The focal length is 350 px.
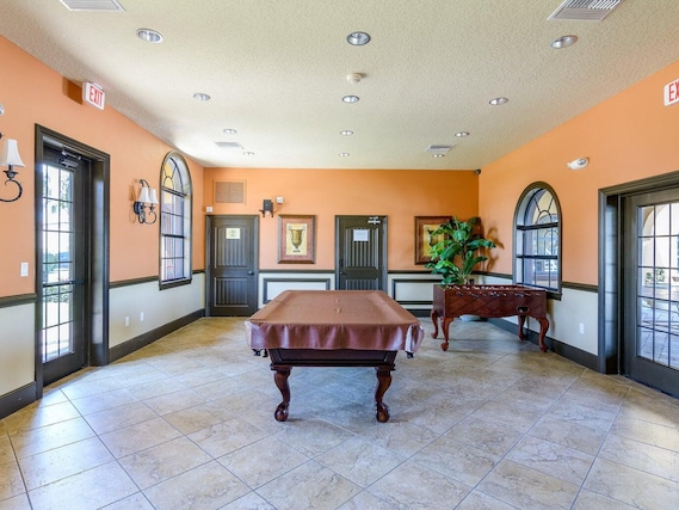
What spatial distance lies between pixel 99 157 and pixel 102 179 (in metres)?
0.25

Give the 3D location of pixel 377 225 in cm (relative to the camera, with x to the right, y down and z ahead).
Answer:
(76, -59, 701)

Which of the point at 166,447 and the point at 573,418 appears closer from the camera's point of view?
the point at 166,447

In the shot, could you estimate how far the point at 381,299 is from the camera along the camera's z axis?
12.4 ft

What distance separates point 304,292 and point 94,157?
2781 mm

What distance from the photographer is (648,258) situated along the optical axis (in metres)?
3.53

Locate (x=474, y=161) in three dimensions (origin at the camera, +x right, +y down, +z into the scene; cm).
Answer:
(245, -169, 641)

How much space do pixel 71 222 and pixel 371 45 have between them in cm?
353

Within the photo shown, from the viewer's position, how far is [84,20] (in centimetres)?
251

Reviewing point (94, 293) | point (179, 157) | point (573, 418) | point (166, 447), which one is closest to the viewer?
point (166, 447)

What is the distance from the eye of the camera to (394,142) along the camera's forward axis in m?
5.28

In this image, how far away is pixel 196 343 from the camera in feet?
16.4

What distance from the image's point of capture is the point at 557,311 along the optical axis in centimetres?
463

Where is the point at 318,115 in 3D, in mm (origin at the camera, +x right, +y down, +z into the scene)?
(-258, -1681, 4259)

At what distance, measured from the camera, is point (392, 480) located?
6.67 feet

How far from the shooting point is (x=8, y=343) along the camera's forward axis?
9.31ft

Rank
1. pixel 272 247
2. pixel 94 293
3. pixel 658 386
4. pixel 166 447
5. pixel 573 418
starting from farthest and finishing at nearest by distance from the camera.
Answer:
1. pixel 272 247
2. pixel 94 293
3. pixel 658 386
4. pixel 573 418
5. pixel 166 447

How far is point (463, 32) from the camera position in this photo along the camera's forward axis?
2624 mm

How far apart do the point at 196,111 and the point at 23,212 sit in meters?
2.03

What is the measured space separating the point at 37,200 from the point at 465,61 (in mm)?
3905

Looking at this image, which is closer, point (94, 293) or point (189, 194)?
point (94, 293)

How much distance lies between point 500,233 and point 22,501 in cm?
647

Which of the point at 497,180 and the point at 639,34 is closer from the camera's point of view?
the point at 639,34
